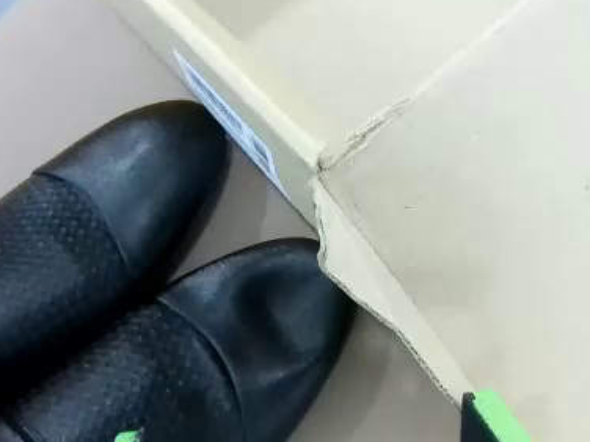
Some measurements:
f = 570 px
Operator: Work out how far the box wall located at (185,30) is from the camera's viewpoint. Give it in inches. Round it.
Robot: About 6 inches from the camera.
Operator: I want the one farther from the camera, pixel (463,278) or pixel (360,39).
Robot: The more distant is pixel (360,39).
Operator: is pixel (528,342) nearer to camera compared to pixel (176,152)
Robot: yes
